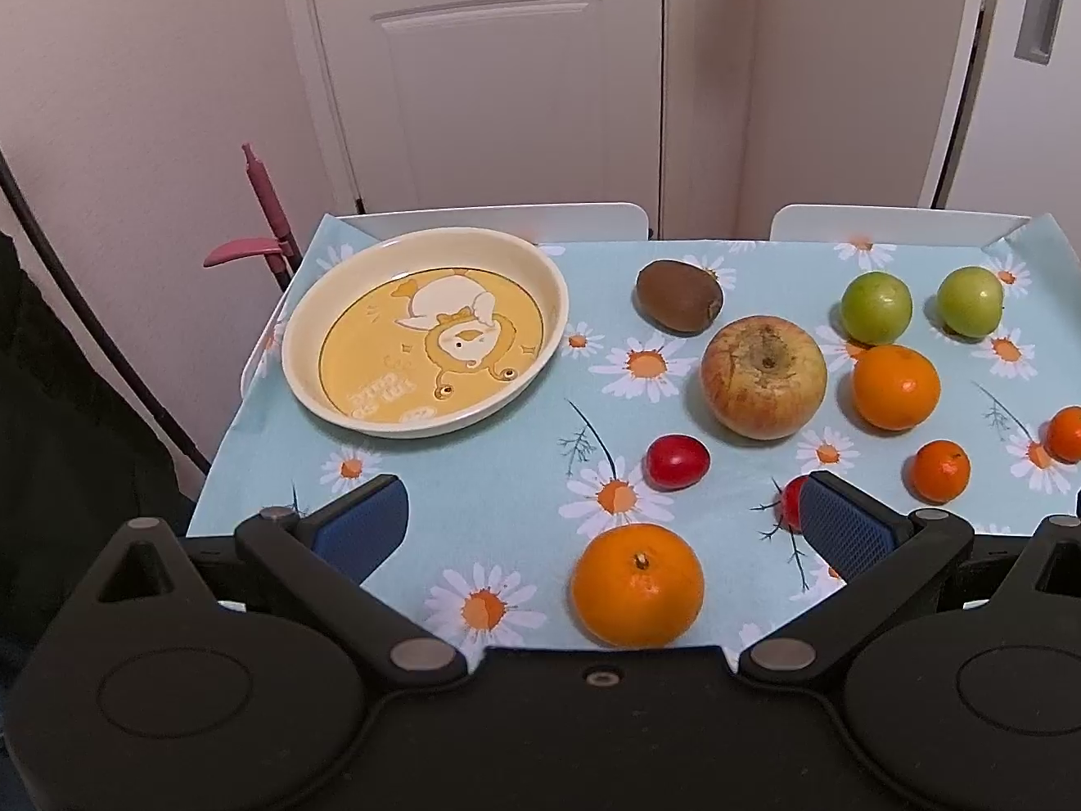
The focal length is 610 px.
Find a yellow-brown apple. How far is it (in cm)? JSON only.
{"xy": [763, 377], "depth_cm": 32.3}
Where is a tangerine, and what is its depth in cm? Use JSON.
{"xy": [940, 469], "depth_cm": 30.7}
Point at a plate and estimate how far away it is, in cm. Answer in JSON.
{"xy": [417, 336], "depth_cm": 42.4}
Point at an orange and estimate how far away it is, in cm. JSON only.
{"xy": [636, 583], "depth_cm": 24.9}
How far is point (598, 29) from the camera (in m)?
1.163
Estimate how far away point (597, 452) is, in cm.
35.9
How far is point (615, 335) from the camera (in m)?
0.429
